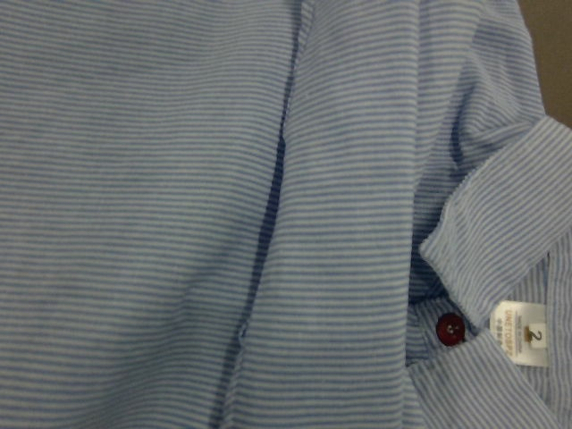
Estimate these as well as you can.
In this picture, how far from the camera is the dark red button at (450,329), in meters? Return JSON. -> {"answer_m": 0.16}
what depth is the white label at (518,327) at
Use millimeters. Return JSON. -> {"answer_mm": 172}
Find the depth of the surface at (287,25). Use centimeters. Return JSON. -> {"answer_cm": 18}
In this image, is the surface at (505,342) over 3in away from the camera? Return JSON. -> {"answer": true}
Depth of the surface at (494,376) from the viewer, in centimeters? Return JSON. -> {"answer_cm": 16}
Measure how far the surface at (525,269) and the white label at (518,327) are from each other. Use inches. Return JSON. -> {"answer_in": 1}
